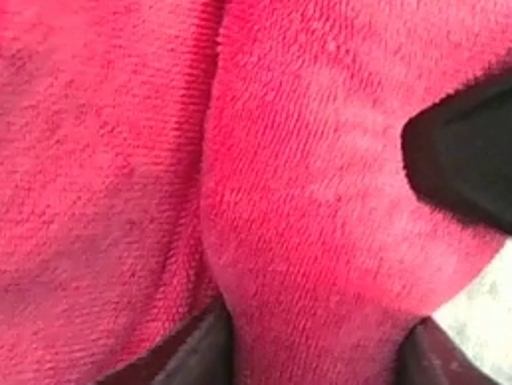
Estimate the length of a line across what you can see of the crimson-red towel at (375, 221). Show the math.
Actual size ≈ 5.2 cm
Endpoints: (206, 170), (489, 256)
Size in the image = √((489 - 206)² + (256 - 170)²) = 296 px
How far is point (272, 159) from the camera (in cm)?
12.3
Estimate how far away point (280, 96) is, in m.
0.121
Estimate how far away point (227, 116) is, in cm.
12.7
